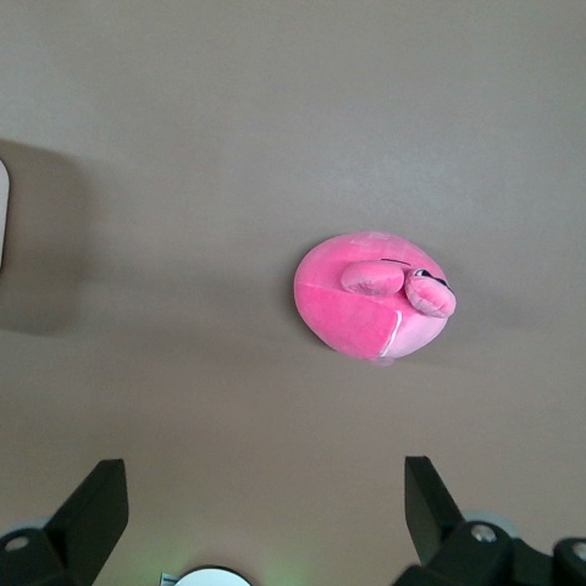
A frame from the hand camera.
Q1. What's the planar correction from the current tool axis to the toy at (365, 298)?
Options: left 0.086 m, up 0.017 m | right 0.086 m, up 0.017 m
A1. right 0.086 m, up 0.017 m

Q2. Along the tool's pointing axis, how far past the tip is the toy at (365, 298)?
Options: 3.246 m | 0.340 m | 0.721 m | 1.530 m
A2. 0.340 m

